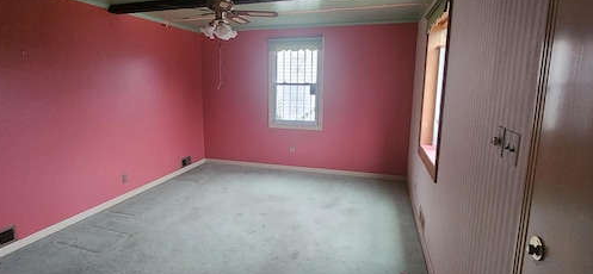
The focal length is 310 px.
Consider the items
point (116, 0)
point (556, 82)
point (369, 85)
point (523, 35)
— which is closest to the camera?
point (556, 82)

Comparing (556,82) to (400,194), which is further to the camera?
(400,194)

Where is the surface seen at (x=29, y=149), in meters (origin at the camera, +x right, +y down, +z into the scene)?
(-2.35, 0.11, 2.62)

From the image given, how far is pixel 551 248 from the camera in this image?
2.60 feet

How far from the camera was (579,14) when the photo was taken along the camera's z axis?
719 millimetres

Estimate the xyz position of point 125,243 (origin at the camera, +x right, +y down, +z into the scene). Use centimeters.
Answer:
(-150, 94, 268)

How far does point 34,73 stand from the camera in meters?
2.60

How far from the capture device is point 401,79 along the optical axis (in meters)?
4.35

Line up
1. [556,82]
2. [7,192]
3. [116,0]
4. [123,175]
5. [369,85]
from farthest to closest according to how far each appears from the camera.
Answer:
1. [369,85]
2. [123,175]
3. [116,0]
4. [7,192]
5. [556,82]

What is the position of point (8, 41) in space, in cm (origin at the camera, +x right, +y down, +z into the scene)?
(-233, -78, 239)

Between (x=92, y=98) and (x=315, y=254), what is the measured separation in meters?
2.74

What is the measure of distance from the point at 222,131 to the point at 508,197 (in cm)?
461

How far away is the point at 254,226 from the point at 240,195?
0.87m

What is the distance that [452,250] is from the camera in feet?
5.72

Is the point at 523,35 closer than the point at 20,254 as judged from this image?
Yes

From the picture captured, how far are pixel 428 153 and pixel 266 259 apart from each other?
1.77 metres

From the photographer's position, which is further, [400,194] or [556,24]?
[400,194]

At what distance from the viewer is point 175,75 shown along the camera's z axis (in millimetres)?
4461

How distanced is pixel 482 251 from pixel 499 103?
586 millimetres

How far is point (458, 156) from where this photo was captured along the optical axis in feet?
5.75

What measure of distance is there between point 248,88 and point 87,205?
8.96 ft

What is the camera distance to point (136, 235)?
283 centimetres

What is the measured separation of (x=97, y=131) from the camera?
129 inches
